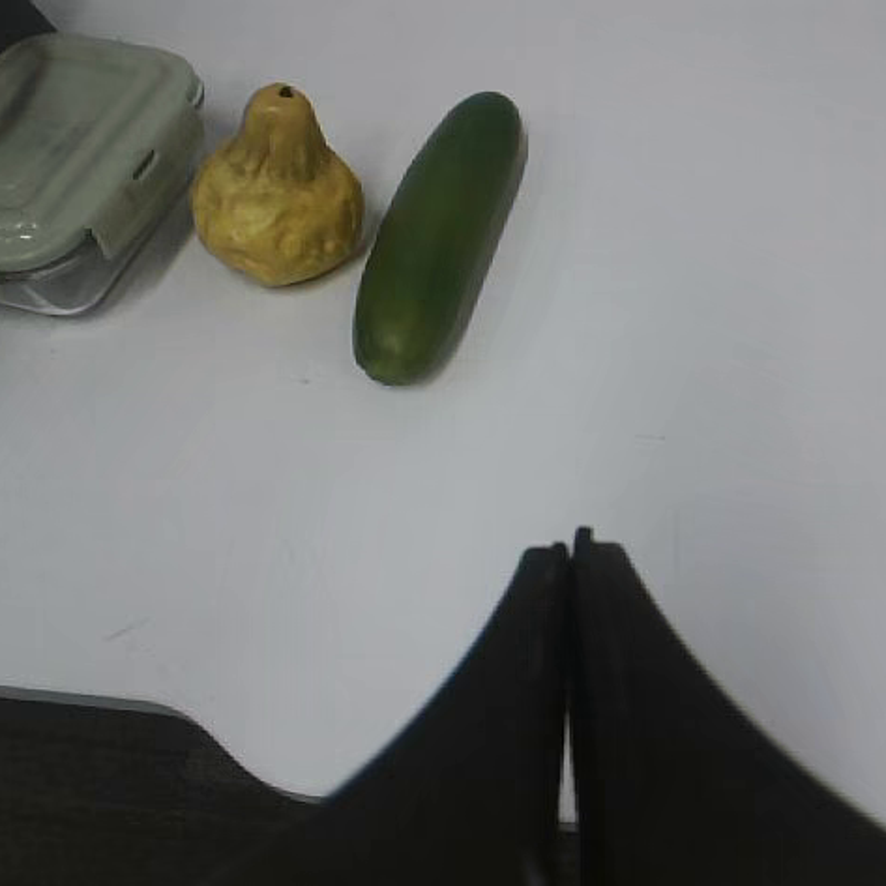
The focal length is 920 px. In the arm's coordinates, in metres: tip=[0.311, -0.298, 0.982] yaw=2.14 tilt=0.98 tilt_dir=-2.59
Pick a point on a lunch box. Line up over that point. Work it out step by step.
Lunch box: at (60, 160)
Going straight down, the gripper lands at: (548, 842)
Offset right in the picture ≈ -0.209 m
Offset up in the picture ≈ 0.267 m
Picture right, in the arm's axes = (cos(yaw), sin(yaw)) = (cos(2.14), sin(2.14)) = (-0.539, 0.842)
Picture up, in the arm's axes = (-sin(yaw), cos(yaw)) = (-0.842, -0.539)
Move = offset right × picture right + offset up × picture up = -0.209 × (-0.539, 0.842) + 0.267 × (-0.842, -0.539) = (-0.112, -0.320) m
Target = tip + move = (0.311, -0.298) + (-0.112, -0.320) = (0.199, -0.618) m
Distance to move = √((-0.112)² + (-0.320)²) = 0.339 m
Already lined up (within 0.02 m)? 0.339 ≥ 0.02, so no
